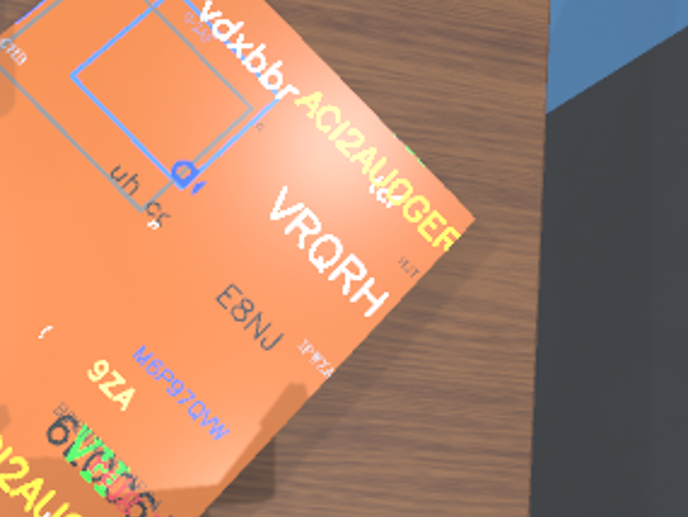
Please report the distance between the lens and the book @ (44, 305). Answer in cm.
Looks like 17.7 centimetres.

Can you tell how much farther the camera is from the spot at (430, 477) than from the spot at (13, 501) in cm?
Approximately 6.3 centimetres.

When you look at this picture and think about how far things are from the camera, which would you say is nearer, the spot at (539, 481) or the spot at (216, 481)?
Going with the spot at (216, 481).

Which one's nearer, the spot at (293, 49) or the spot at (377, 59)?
The spot at (293, 49), I think.

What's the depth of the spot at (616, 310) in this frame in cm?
Roughly 75.5 centimetres from the viewpoint.

